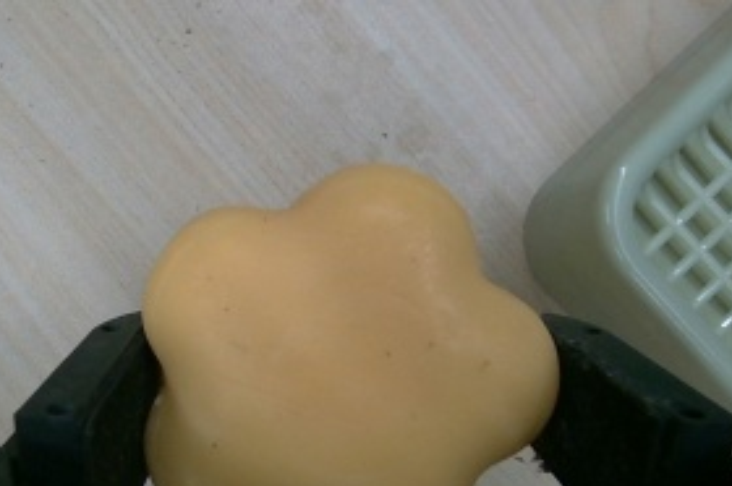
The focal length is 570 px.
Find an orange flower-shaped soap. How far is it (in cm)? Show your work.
Pixel: (359, 367)
Opposite edges: (167, 377), (556, 370)
Size in the image = sqrt((556 - 167)^2 + (377 - 370)^2) = 389 px
Actual size: about 5.5 cm
Distance from the camera = focal length * actual size / size in the image = 570 * 5.5 / 389 = 8.1 cm
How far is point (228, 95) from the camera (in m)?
0.148
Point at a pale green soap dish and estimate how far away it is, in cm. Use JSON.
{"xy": [686, 228], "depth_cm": 13.6}
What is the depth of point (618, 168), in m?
0.121
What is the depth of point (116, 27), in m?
0.147
